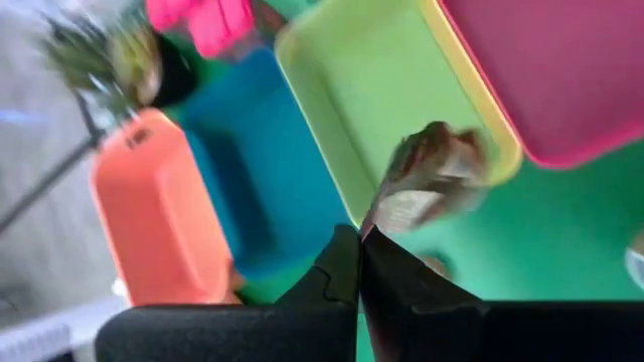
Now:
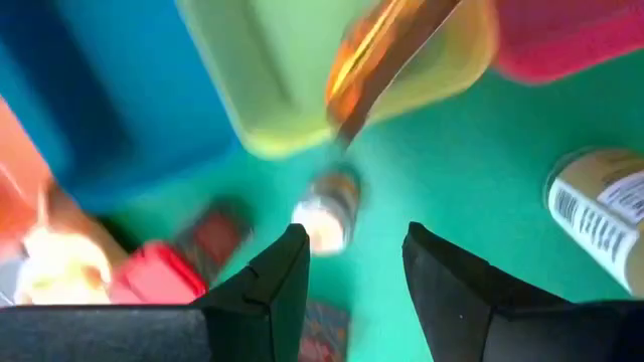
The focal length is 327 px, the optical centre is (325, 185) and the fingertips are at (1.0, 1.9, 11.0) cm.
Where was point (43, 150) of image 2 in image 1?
[229, 241]
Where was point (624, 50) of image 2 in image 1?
[624, 145]
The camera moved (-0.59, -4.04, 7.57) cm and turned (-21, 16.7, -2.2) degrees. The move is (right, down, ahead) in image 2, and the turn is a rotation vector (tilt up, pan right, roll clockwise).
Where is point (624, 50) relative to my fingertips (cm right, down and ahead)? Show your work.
In image 1: (624, 145)
Lens distortion: small
Without the rotation = (624, 145) rotated by (21, -16.7, 2.2) degrees = (505, 42)
Parallax in x = 505 − 624 = -119 px
Pixels from centre = 505 − 325 = 180 px
Depth = (focal length × move right − pixels from centre × move ahead) ÷ parallax = (327 × (-0.59) − 180 × 7.57) ÷ (-119) = (-192.93 − 1362.6) ÷ (-119) = -1555.53 ÷ (-119) = 13.1 cm
Right of the camera = (x − centre x) × depth ÷ focal length = (624 − 325) × 13.1 ÷ 327 = 12.0 cm
Down from the camera = (y − centre y) × depth ÷ focal length = (50 − 185) × 13.1 ÷ 327 = -5.4 cm
From the fingertips = (right, down, depth) − fingertips = (12.0, -5.4, 13.1) − (1.0, 1.9, 11.0) = (11.0, -7.3, 2.1) cm
Between the fingers? no
